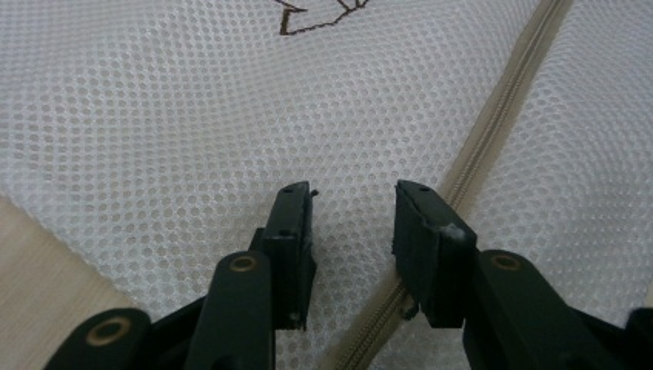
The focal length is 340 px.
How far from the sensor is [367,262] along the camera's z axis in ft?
0.328

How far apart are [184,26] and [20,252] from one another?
0.332 feet

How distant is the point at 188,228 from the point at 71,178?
43mm

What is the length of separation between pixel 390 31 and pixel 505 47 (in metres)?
0.055

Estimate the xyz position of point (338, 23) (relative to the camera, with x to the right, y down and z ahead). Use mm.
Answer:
(6, -80, 166)

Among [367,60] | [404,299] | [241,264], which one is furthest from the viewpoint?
[367,60]

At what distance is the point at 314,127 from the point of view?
0.395ft

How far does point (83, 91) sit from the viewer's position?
0.387 ft

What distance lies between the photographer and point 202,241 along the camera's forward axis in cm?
10.1

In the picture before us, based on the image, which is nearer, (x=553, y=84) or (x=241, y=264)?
(x=241, y=264)

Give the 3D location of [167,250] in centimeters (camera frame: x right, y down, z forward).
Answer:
(-4.8, 1.9, 9.9)

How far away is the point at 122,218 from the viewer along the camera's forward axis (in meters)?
0.100

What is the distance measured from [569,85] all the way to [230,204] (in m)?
0.149

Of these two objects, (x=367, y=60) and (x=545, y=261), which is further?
(x=367, y=60)

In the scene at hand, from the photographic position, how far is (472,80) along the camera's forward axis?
14.2 cm

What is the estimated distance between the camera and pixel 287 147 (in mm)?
116

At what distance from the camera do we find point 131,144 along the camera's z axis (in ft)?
0.379
